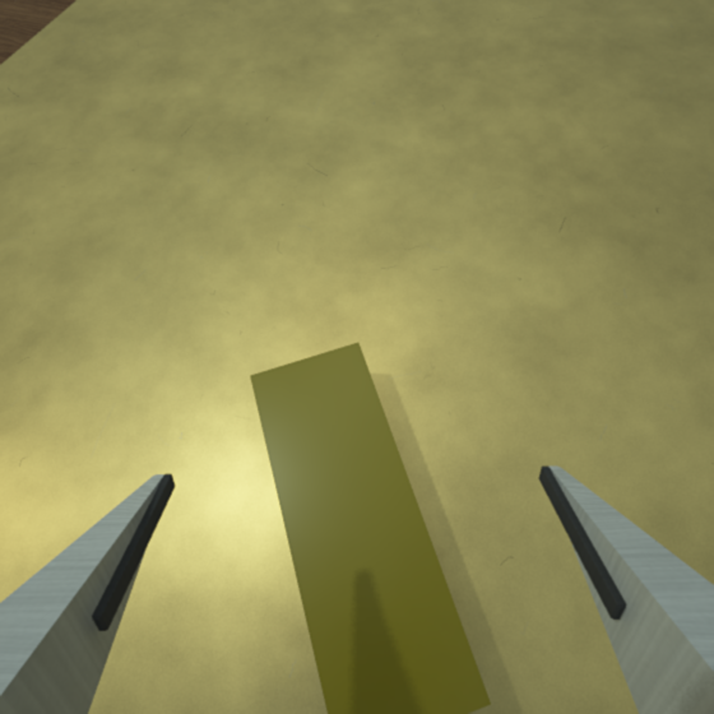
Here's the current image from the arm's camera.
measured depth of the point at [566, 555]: 20.6 centimeters
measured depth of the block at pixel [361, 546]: 17.7 centimeters
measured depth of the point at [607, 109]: 33.9 centimeters
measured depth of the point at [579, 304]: 26.5 centimeters
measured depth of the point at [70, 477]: 23.4 centimeters
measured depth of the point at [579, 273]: 27.4 centimeters
